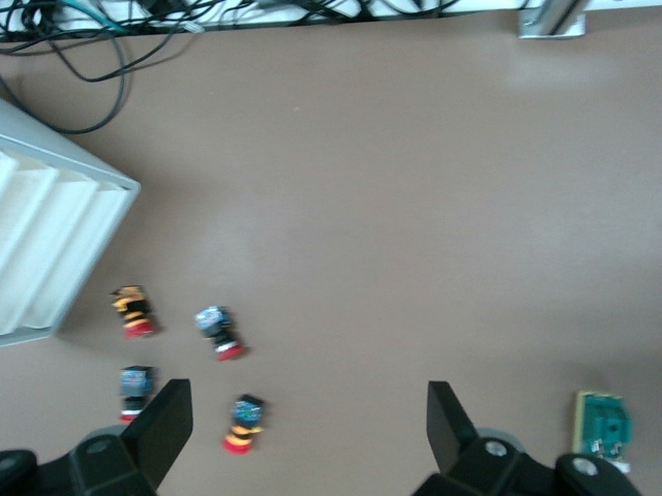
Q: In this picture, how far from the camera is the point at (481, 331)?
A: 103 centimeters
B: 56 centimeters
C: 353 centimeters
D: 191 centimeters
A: B
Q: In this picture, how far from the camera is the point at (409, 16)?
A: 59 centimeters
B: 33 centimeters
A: A
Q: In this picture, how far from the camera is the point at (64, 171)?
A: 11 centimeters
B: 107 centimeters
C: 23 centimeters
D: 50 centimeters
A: D
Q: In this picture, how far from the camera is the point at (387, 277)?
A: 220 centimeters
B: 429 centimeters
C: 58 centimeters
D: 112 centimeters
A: C
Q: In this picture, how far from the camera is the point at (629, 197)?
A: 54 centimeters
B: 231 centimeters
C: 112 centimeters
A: A
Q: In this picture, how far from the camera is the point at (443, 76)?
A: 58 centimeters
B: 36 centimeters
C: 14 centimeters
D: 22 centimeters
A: A
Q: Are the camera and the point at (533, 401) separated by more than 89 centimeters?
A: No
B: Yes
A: A
